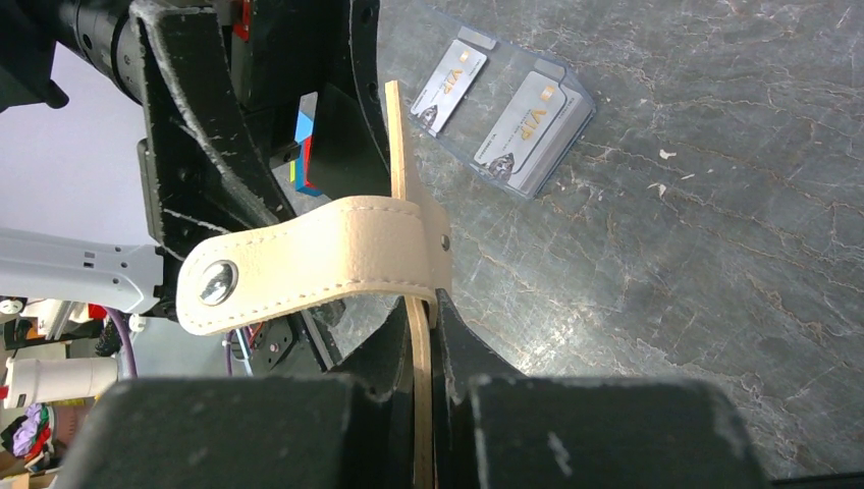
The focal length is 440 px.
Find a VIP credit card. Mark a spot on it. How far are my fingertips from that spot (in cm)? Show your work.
Where the fingertips would meet: pixel (426, 296), depth ≈ 14.9 cm
VIP credit card: pixel (463, 60), depth ≈ 43.7 cm
Forward = object depth - fingertip depth = 43.7 - 14.9 = 28.8 cm
Right of the fingertips ≈ 3.4 cm
Down from the fingertips ≈ -20.2 cm
Total distance = sqrt(forward^2 + right^2 + down^2) = sqrt(28.8^2 + 3.4^2 + (-20.2)^2) = 35.3 cm
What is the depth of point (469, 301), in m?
0.387
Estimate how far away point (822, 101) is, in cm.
25.5
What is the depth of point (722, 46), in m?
0.293
